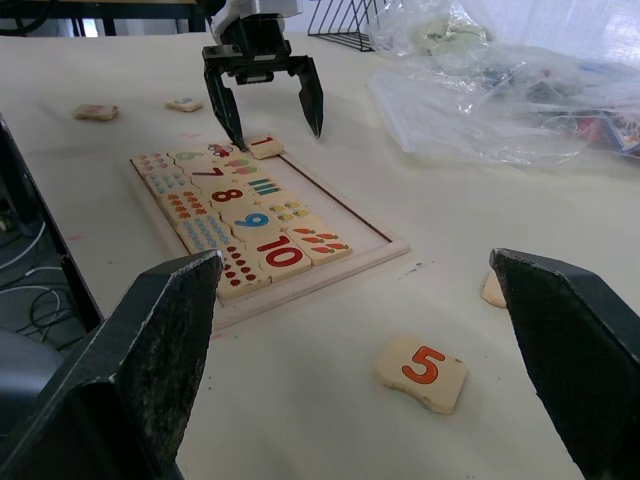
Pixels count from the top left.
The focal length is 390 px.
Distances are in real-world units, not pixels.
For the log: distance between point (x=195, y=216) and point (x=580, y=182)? 337 mm
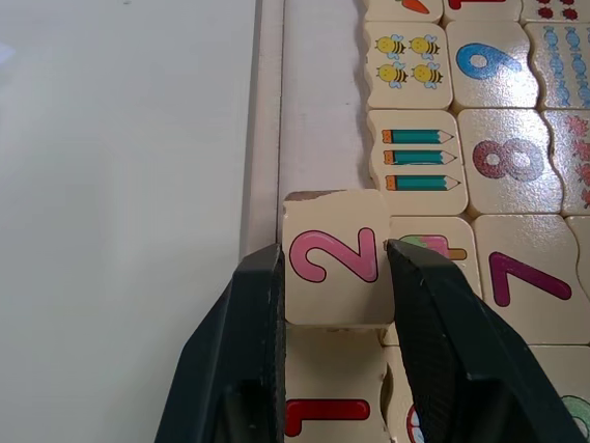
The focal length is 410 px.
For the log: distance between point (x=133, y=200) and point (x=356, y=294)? 75 mm
